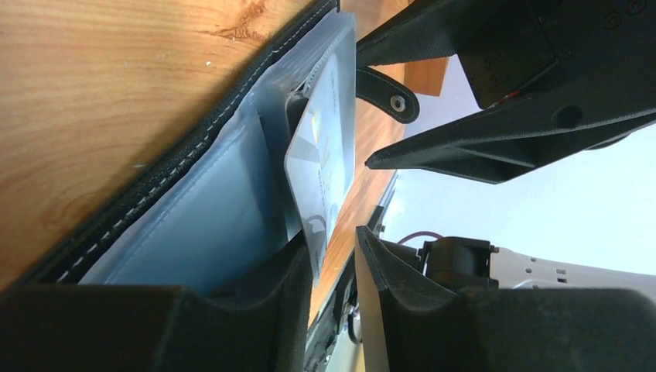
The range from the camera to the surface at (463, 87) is sixty centimetres.
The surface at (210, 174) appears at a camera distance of eight centimetres.
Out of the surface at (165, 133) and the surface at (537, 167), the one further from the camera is the surface at (537, 167).
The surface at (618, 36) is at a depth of thirteen centimetres.
